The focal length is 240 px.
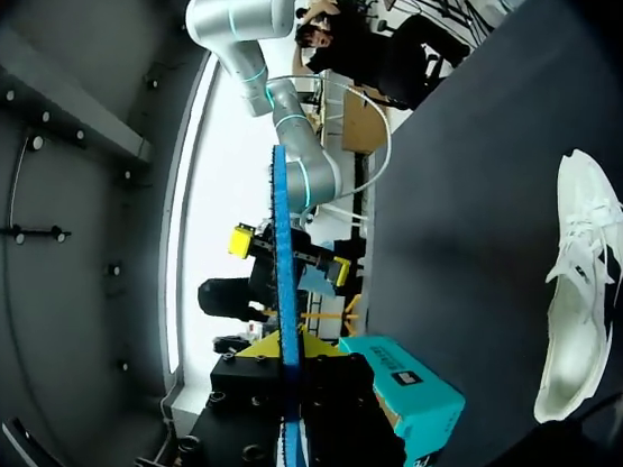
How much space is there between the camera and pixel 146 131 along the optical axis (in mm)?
2578

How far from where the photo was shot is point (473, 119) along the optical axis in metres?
0.36

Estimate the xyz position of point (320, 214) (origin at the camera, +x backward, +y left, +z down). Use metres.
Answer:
(-3.170, -0.121, -0.247)

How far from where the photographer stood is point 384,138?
264.6 centimetres

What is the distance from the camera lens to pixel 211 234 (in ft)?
10.03

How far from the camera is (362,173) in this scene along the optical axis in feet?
10.96

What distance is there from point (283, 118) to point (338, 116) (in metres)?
2.76

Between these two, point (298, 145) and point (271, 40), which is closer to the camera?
point (298, 145)

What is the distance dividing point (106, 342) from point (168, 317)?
1.05 m

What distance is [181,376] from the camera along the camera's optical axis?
9.581ft

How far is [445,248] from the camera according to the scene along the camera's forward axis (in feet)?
1.53

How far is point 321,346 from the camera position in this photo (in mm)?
92

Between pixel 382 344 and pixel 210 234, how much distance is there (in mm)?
2940

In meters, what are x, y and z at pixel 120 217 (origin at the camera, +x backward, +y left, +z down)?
(-2.419, 2.539, -0.246)

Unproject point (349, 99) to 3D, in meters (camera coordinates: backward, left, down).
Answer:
(-2.572, -0.496, -1.652)

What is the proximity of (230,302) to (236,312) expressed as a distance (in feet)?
0.35

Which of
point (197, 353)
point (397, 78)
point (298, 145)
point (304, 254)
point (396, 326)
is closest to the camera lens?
point (304, 254)

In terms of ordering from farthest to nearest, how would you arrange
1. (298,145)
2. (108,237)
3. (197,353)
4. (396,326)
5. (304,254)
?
(197,353) > (108,237) > (396,326) > (298,145) > (304,254)

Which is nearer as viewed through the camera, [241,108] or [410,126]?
[410,126]

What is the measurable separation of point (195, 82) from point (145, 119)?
0.93 meters

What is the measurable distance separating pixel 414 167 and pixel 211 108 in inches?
140.43

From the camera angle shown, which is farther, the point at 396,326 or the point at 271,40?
the point at 271,40

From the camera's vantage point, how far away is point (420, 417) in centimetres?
26.7
